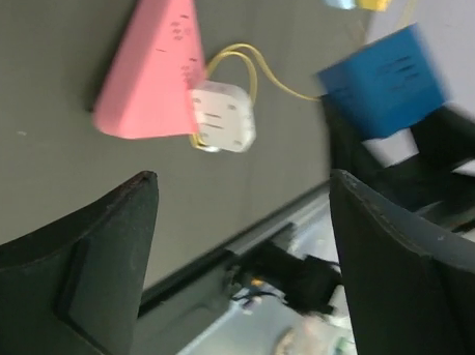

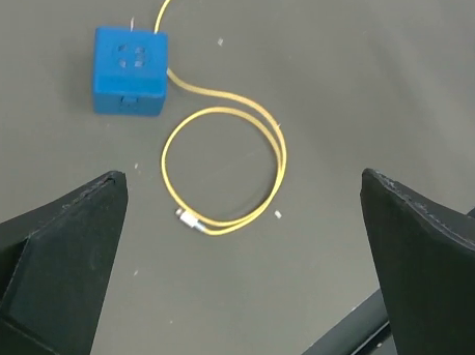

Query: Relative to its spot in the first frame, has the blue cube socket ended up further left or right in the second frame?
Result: left
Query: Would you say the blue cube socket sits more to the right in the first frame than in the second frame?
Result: yes
